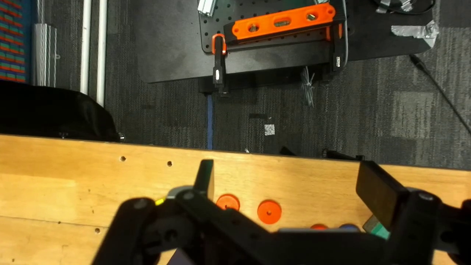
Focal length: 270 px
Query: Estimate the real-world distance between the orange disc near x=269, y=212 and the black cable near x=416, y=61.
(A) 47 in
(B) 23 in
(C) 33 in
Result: (A) 47 in
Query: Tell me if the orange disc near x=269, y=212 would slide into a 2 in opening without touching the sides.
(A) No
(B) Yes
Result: (B) Yes
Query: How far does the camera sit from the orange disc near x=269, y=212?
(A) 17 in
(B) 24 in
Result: (A) 17 in
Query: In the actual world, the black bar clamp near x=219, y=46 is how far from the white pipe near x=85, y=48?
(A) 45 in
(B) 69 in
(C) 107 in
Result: (A) 45 in
